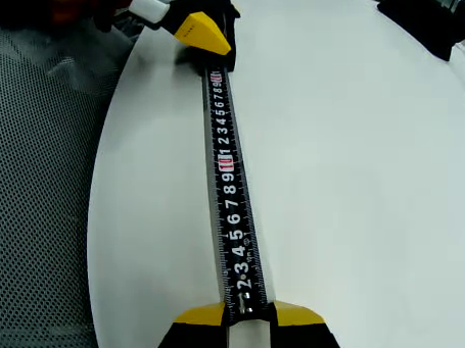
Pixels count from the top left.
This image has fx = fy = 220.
Operator: The tape measure at (245,295) width? Use a full sentence.
Robot: Edge to edge, the tape measure at (245,295) spans 2.4 centimeters.
